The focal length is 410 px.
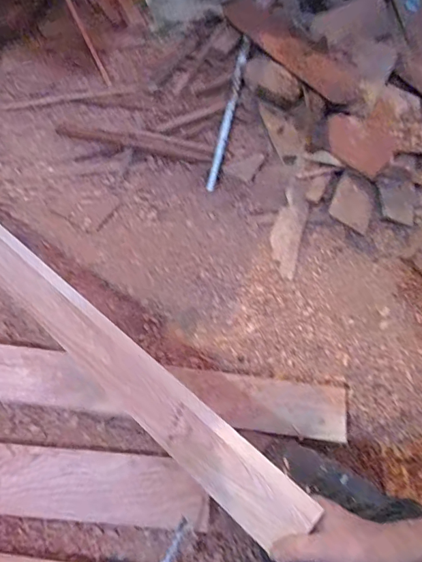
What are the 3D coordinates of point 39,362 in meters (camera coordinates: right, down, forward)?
(-0.316, 0.149, 0.756)

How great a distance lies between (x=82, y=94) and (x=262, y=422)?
95.0 centimetres

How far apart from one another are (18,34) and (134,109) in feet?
1.320

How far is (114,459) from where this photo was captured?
0.705m

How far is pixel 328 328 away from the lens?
879mm

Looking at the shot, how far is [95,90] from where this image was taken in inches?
43.72

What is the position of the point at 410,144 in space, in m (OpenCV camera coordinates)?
(0.485, -0.332, 0.999)

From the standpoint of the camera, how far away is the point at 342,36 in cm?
117.7

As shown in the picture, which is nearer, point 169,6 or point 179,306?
point 179,306

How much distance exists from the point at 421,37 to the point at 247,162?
62.8 centimetres

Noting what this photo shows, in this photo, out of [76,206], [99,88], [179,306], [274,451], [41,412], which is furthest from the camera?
[99,88]

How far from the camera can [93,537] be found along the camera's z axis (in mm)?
669

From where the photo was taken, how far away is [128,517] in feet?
2.239

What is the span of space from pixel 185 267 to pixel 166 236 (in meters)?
0.097

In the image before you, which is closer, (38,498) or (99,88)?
(38,498)

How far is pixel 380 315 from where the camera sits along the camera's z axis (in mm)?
900

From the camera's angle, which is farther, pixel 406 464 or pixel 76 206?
pixel 76 206

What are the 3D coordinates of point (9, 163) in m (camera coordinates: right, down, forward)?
(-0.502, -0.292, 1.023)

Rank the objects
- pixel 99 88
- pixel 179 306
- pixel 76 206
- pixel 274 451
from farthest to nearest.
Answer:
pixel 99 88 → pixel 76 206 → pixel 179 306 → pixel 274 451

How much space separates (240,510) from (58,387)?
390 millimetres

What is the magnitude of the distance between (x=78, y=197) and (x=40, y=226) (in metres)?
0.114

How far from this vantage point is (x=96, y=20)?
1186mm

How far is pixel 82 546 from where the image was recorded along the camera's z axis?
2.176 ft
